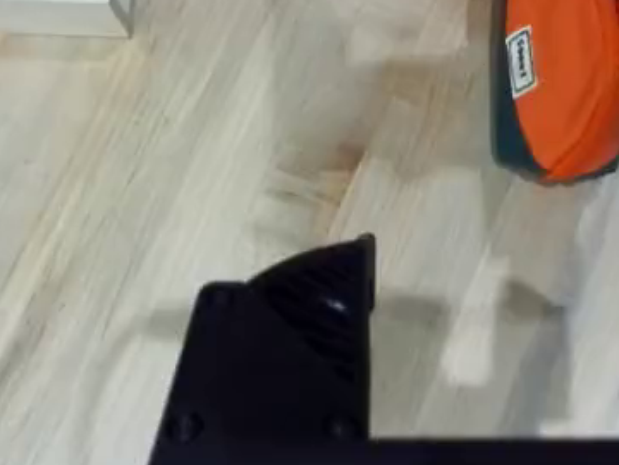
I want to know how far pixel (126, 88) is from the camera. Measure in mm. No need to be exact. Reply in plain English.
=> From where the picture was taken, pixel (126, 88) is about 396 millimeters away.
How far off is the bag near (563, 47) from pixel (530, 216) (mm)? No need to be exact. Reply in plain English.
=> Measured in 3D, the distance from pixel (530, 216) to the bag near (563, 47) is 107 millimeters.
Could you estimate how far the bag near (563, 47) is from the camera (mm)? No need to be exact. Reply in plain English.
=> The bag near (563, 47) sits 319 millimeters from the camera.
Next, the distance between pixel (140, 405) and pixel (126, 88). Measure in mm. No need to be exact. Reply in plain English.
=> The Euclidean distance from pixel (140, 405) to pixel (126, 88) measures 188 millimeters.
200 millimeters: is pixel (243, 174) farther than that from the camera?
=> Yes
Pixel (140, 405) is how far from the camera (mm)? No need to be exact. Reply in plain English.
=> The camera's distance to pixel (140, 405) comes out to 365 millimeters.
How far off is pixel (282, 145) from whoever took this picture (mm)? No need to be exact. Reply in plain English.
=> The camera's distance to pixel (282, 145) comes out to 389 millimeters.
